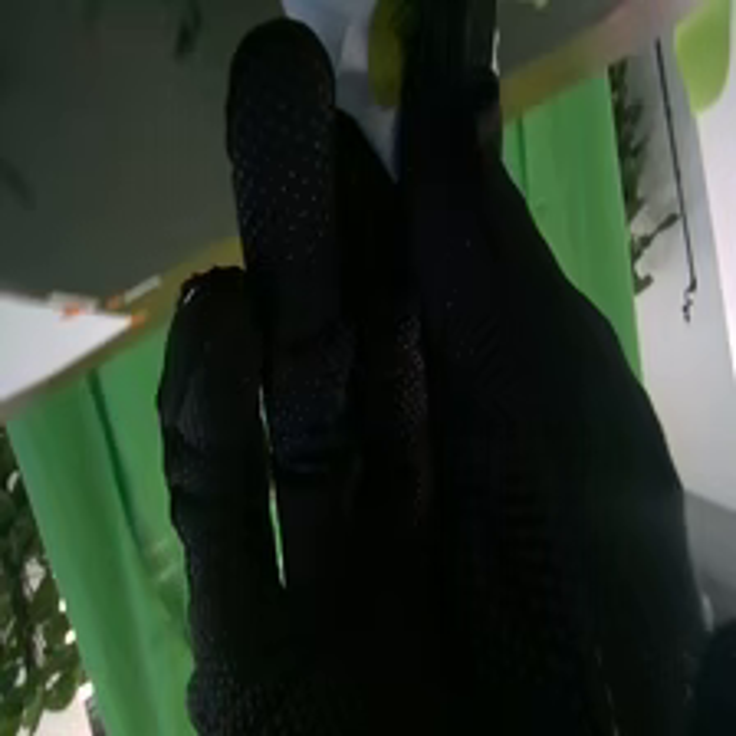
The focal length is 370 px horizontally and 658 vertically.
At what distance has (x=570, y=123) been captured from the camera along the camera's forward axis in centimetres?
115.7

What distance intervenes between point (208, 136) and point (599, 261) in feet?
4.299

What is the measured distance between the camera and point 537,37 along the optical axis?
279 mm

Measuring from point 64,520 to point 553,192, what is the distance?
1.630m

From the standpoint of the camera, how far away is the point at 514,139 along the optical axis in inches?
46.57

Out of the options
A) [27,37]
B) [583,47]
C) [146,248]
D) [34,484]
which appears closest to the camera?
[27,37]

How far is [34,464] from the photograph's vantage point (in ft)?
3.561

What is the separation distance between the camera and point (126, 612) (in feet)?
3.732

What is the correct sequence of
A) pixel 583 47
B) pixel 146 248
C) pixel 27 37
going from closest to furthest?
pixel 27 37 < pixel 146 248 < pixel 583 47

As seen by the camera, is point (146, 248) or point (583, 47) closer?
point (146, 248)

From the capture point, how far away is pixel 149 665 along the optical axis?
1.150 meters

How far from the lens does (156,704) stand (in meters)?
1.153

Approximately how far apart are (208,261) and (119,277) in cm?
7.2

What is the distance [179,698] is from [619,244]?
1610 mm

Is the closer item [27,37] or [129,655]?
[27,37]

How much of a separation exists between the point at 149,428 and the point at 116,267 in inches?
42.85

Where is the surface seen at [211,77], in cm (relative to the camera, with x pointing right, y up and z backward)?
(-6.7, 6.8, -15.4)

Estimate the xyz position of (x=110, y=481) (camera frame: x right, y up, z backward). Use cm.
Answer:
(-80.5, -20.1, -113.3)

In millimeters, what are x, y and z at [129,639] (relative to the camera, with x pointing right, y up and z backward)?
(-748, -476, -1138)

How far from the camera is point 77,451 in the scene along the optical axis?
3.654 ft

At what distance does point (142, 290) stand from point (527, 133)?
119.4 cm

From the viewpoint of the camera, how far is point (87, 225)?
0.585 ft

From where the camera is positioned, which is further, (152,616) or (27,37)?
(152,616)
